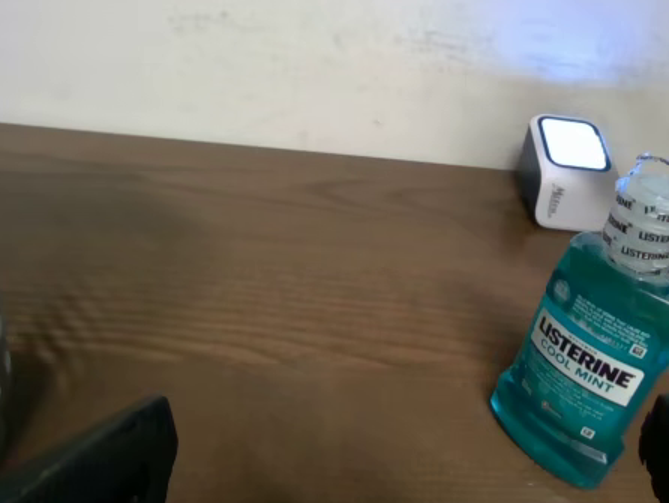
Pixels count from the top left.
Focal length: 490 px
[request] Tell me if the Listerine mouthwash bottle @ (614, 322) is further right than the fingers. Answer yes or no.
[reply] Yes
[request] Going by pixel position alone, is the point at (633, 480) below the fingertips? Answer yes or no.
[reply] Yes.
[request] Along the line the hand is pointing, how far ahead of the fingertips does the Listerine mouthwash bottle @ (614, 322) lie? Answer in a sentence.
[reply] The approach depth from the fingertips to the Listerine mouthwash bottle @ (614, 322) is about 4.4 inches.
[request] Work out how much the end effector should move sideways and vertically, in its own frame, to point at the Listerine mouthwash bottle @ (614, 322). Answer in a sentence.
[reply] To line the gripper up with the Listerine mouthwash bottle @ (614, 322) in its own frame, it should move 3.7 inches to the right and 2.1 inches down.
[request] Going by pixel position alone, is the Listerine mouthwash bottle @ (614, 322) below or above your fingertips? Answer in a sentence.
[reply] The Listerine mouthwash bottle @ (614, 322) appears above the fingertips in the frame.
